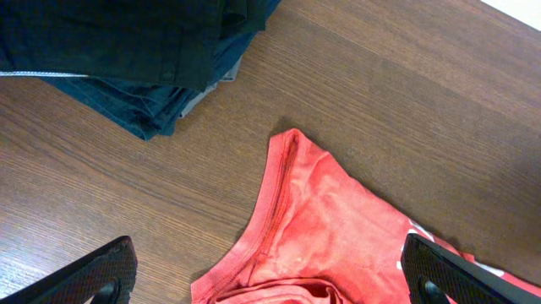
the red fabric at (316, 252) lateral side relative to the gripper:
right
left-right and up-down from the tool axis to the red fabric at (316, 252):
2.0 inches to the right, then 6.2 inches down
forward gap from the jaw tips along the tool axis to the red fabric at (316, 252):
6.0 inches
